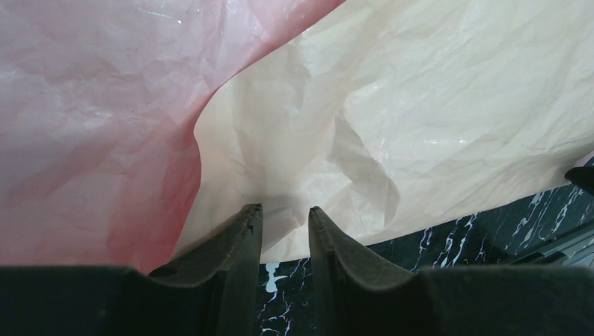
- pixel (144, 178) depth (from camera): 11.8 cm
- true distance pixel (272, 231) to pixel (144, 178): 6.7 cm
- pixel (481, 126) camera depth: 21.4 cm
- point-to-point distance pixel (369, 192)–pixel (188, 33): 11.8 cm
- depth at pixel (451, 25): 16.2 cm
- camera-to-pixel (320, 148) distance: 15.2 cm
- range to pixel (188, 33): 10.7 cm
